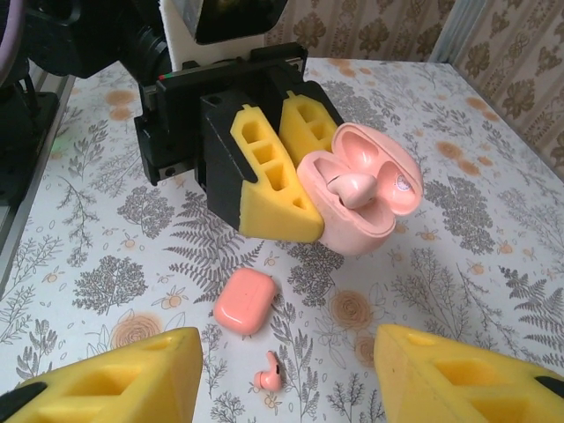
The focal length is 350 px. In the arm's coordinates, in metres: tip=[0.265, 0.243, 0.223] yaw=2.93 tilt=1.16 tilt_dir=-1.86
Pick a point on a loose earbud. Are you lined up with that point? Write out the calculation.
Loose earbud: pixel (269, 378)
Spot straight below the gripper: below the image
Offset right in the image ≈ 0.018 m
Offset up in the image ≈ 0.044 m
Image right, in the arm's axes = (cos(yaw), sin(yaw)) = (cos(2.93), sin(2.93)) = (-0.978, 0.210)
Image up, in the arm's axes = (-sin(yaw), cos(yaw)) = (-0.210, -0.978)
Move = offset right × image right + offset up × image up = 0.018 × (-0.978, 0.210) + 0.044 × (-0.210, -0.978) = (-0.027, -0.039) m
Goal = tip + move = (0.265, 0.243) + (-0.027, -0.039) = (0.238, 0.204) m
Distance to move = √((-0.027)² + (-0.039)²) = 0.047 m
Lined up (within 0.02 m)? 0.047 ≥ 0.02, so no
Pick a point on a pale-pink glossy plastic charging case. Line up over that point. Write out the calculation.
Pale-pink glossy plastic charging case: pixel (361, 207)
Spot straight below the gripper: below the image
Offset right in the image ≈ 0.033 m
Offset up in the image ≈ 0.057 m
Image right, in the arm's axes = (cos(yaw), sin(yaw)) = (cos(2.93), sin(2.93)) = (-0.978, 0.210)
Image up, in the arm's axes = (-sin(yaw), cos(yaw)) = (-0.210, -0.978)
Move = offset right × image right + offset up × image up = 0.033 × (-0.978, 0.210) + 0.057 × (-0.210, -0.978) = (-0.044, -0.049) m
Goal = tip + move = (0.265, 0.243) + (-0.044, -0.049) = (0.221, 0.194) m
Distance to move = √((-0.044)² + (-0.049)²) = 0.066 m
Already lined up (within 0.02 m)? 0.066 ≥ 0.02, so no
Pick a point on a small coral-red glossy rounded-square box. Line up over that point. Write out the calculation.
Small coral-red glossy rounded-square box: pixel (245, 300)
Spot straight below the gripper: below the image
Offset right in the image ≈ -0.004 m
Offset up in the image ≈ 0.104 m
Image right, in the arm's axes = (cos(yaw), sin(yaw)) = (cos(2.93), sin(2.93)) = (-0.978, 0.210)
Image up, in the arm's axes = (-sin(yaw), cos(yaw)) = (-0.210, -0.978)
Move = offset right × image right + offset up × image up = -0.004 × (-0.978, 0.210) + 0.104 × (-0.210, -0.978) = (-0.018, -0.103) m
Goal = tip + move = (0.265, 0.243) + (-0.018, -0.103) = (0.247, 0.140) m
Distance to move = √((-0.018)² + (-0.103)²) = 0.105 m
Already lined up (within 0.02 m)? 0.105 ≥ 0.02, so no
